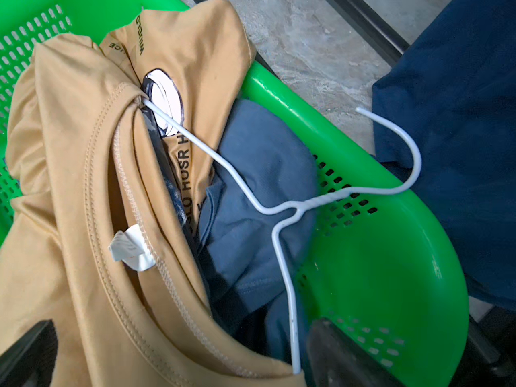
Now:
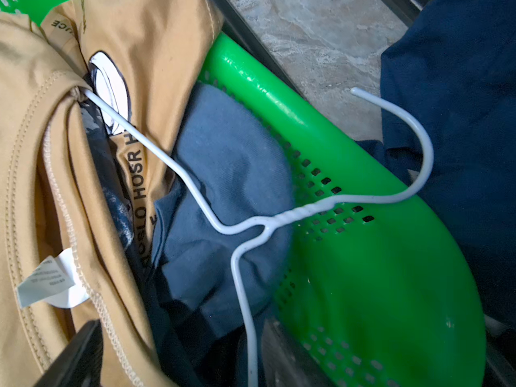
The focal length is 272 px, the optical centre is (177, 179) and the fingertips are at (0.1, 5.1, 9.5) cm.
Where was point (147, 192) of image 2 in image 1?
[192, 184]
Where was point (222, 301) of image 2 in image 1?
[255, 278]
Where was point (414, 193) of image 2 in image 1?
[409, 187]
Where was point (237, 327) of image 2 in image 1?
[264, 304]
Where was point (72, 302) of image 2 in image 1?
[142, 267]
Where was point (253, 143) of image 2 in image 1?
[286, 144]
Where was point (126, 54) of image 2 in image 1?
[181, 72]
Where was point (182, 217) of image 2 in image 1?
[228, 202]
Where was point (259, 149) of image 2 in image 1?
[290, 149]
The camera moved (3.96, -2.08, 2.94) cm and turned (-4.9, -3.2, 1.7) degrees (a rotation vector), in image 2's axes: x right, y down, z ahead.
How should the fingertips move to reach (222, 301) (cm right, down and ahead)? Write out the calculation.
In image 1: (255, 278)
Lens distortion: small
With the camera's turn undone = (255, 278) rotated by (4.9, 3.2, -1.7) degrees = (272, 251)
Shift in x = 272 - 222 = 50 px
Pixels from centre = 272 - 177 = 95 px
Depth = (focal length × move right - pixels from centre × move ahead) / shift = (272 × 3.96 - 95 × 2.94) / 50 = (1077.12 - 279.3) / 50 = 797.82 / 50 = 16.0 cm
Right of the camera ≈ 2.7 cm
Down from the camera ≈ 6.7 cm
Offset = (right, down, depth) - fingertips = (2.7, 6.7, 16.0) - (0.1, 5.1, 9.5) = (2.6, 1.6, 6.5) cm
Between the fingers? no
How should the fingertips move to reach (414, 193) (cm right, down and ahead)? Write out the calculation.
In image 1: (409, 187)
Lens distortion: small
With the camera's turn undone = (409, 187) rotated by (4.9, 3.2, -1.7) degrees = (437, 156)
Shift in y = 156 - 193 = -37 px
Pixels from centre = 156 - 179 = -23 px
Depth = (focal length × move down - pixels from centre × move ahead) / shift = (272 × (-2.08) - (-23) × 2.94) / (-37) = (-565.76 - (-67.62)) / (-37) = -498.14 / (-37) = 13.5 cm
Right of the camera = (x - centre x) × depth / focal length = (414 - 177) × 13.5 / 272 = 11.8 cm
Down from the camera = (y - centre y) × depth / focal length = (193 - 179) × 13.5 / 272 = 0.7 cm
Offset = (right, down, depth) - fingertips = (11.8, 0.7, 13.5) - (0.1, 5.1, 9.5) = (11.7, -4.4, 4.0) cm
Between the fingers? no
